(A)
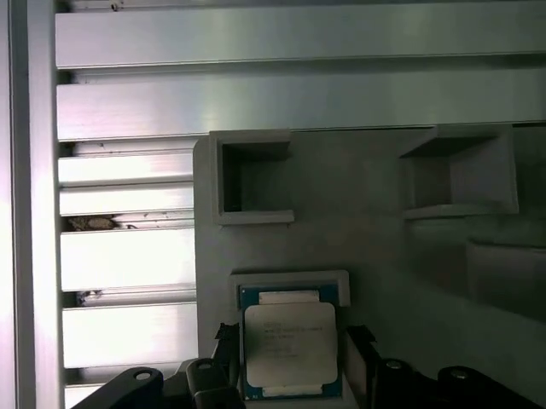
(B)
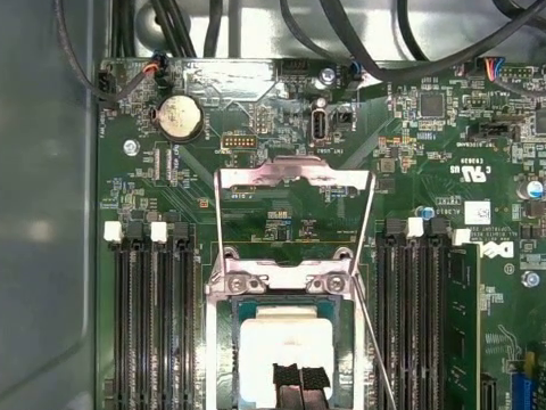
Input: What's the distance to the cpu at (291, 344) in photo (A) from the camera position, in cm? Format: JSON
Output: {"value_cm": 16}
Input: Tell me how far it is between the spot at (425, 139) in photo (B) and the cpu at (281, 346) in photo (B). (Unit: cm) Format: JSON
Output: {"value_cm": 12}
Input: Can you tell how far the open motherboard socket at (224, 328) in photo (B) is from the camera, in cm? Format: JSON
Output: {"value_cm": 21}
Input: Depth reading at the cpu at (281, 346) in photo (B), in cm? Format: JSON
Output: {"value_cm": 21}
